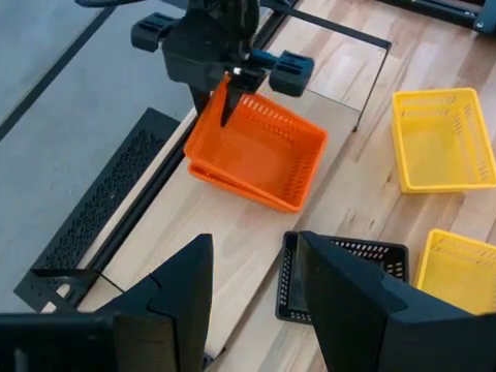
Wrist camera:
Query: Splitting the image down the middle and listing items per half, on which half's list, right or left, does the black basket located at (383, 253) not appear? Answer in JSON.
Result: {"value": "left"}
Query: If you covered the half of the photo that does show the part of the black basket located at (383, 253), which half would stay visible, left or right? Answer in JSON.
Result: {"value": "left"}
